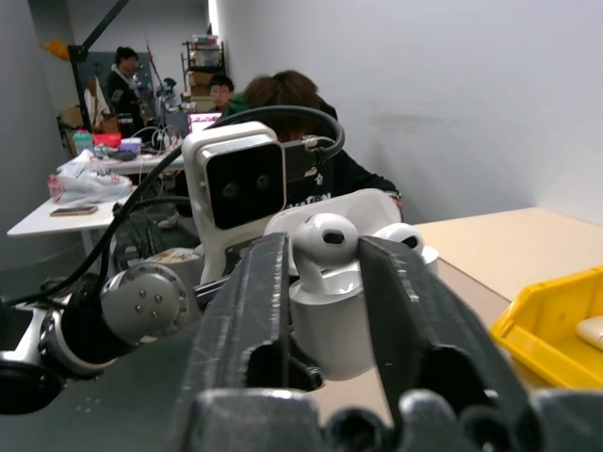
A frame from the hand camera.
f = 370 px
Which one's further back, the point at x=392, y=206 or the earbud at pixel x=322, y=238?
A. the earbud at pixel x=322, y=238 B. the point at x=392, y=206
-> B. the point at x=392, y=206
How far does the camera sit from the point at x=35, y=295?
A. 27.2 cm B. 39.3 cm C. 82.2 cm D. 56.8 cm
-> A. 27.2 cm
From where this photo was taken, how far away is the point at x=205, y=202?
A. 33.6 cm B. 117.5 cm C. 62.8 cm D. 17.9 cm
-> D. 17.9 cm
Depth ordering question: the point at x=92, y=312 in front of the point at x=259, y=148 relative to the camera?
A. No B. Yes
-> A. No
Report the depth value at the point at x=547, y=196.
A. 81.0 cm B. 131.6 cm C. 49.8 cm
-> A. 81.0 cm
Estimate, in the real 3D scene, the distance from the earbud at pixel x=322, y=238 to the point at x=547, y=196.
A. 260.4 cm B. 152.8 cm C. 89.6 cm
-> C. 89.6 cm
